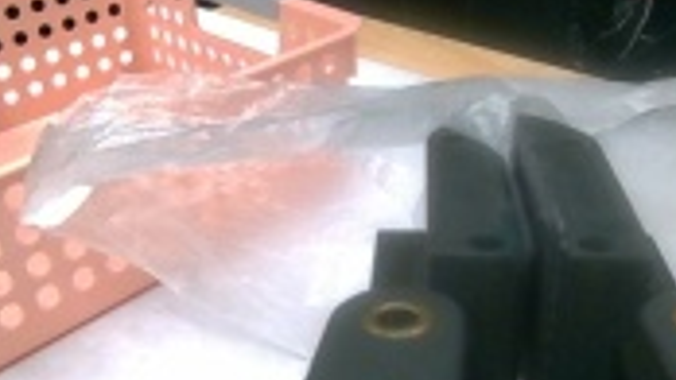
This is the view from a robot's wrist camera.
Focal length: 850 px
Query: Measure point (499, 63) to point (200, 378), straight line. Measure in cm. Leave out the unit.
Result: 34.7
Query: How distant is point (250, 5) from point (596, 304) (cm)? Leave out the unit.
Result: 40.1
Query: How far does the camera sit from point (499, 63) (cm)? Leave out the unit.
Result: 58.7
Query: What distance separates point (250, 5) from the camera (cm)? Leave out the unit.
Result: 45.6
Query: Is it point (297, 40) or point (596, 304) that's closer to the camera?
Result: point (596, 304)
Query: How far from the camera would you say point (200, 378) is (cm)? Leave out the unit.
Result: 32.6
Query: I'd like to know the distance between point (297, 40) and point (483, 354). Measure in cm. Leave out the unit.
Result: 36.7
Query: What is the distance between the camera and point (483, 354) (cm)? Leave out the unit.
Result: 8.1
